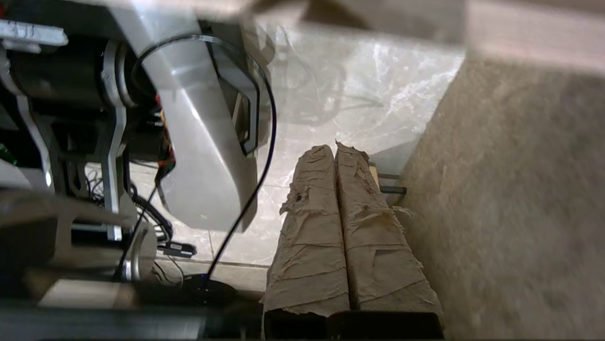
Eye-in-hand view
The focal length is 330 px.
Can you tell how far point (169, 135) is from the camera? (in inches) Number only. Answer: 18.4
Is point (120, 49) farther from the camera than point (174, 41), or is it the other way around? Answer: point (120, 49)
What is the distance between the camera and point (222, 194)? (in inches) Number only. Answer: 20.6
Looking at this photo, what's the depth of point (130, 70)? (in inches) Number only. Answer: 18.3
